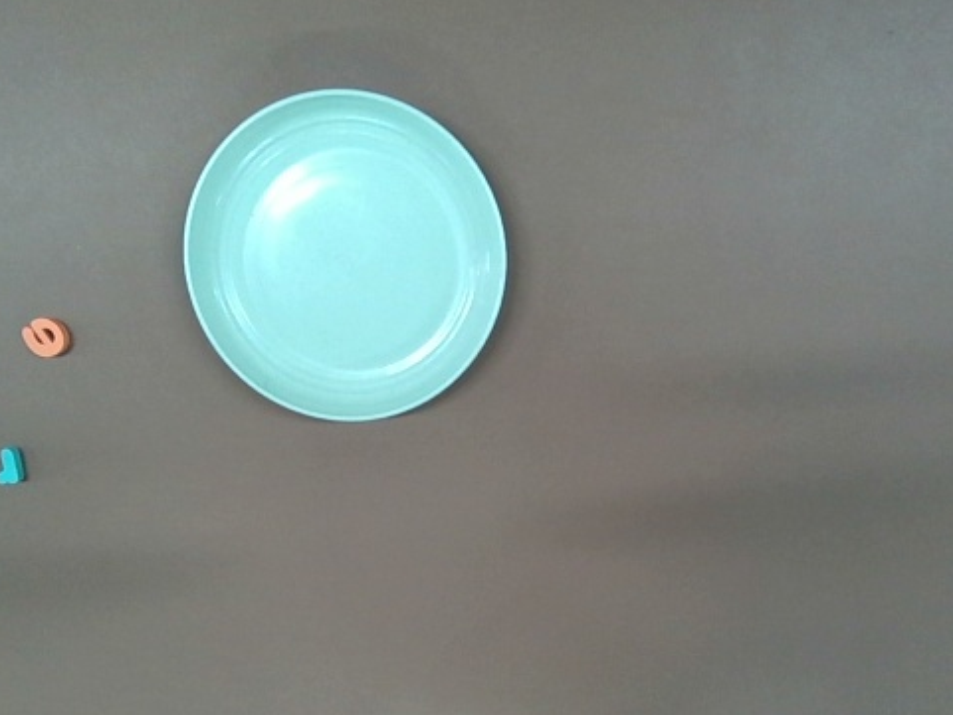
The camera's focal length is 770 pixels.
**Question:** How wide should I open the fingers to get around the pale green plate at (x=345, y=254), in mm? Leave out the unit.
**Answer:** 201

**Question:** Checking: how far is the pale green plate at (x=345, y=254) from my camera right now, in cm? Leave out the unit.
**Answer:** 49.1

